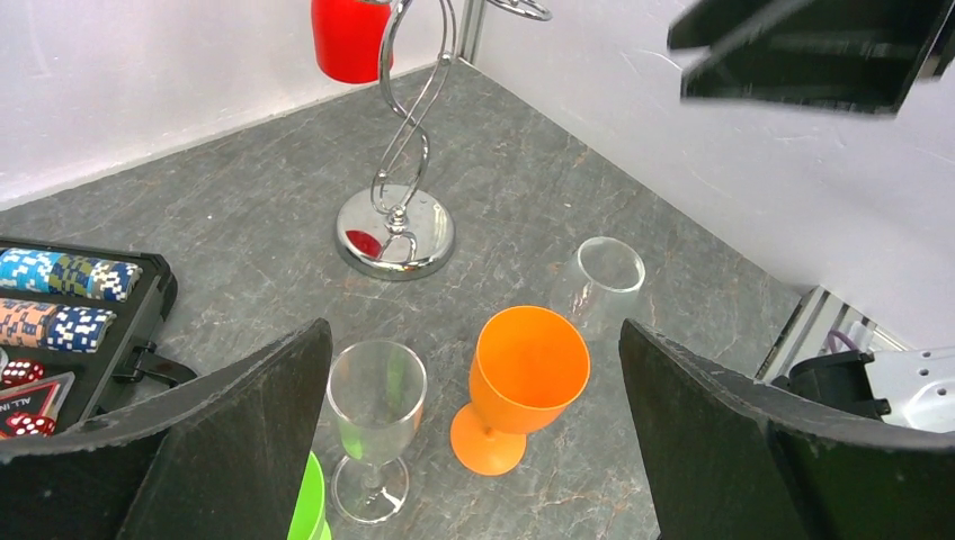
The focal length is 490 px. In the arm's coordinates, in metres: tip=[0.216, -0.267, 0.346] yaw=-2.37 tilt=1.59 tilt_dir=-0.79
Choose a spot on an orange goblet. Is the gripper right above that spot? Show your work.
Orange goblet: pixel (532, 359)
Where the gripper would land: below the picture
Gap right in the picture ≈ 0.082 m
Gap up in the picture ≈ 0.121 m
Picture right, in the arm's axes = (cos(yaw), sin(yaw)) = (cos(-2.37), sin(-2.37)) = (-0.717, -0.697)
Picture up, in the arm's axes = (-sin(yaw), cos(yaw)) = (0.697, -0.717)
Move = gap right × picture right + gap up × picture up = 0.082 × (-0.717, -0.697) + 0.121 × (0.697, -0.717) = (0.026, -0.144) m
New position = tip + move = (0.216, -0.267) + (0.026, -0.144) = (0.242, -0.411) m
Distance to move = √(0.026² + (-0.144)²) = 0.146 m
Lined up (within 0.02 m)? 0.146 ≥ 0.02, so no
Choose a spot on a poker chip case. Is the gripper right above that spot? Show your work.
Poker chip case: pixel (124, 360)
Where the gripper would land: below the picture
Gap right in the picture ≈ -0.252 m
Gap up in the picture ≈ 0.124 m
Picture right, in the arm's axes = (cos(yaw), sin(yaw)) = (cos(-2.37), sin(-2.37)) = (-0.717, -0.697)
Picture up, in the arm's axes = (-sin(yaw), cos(yaw)) = (0.697, -0.717)
Move = gap right × picture right + gap up × picture up = -0.252 × (-0.717, -0.697) + 0.124 × (0.697, -0.717) = (0.267, 0.087) m
New position = tip + move = (0.216, -0.267) + (0.267, 0.087) = (0.483, -0.180) m
Distance to move = √(0.267² + 0.087²) = 0.281 m
Lined up (within 0.02 m)? 0.281 ≥ 0.02, so no
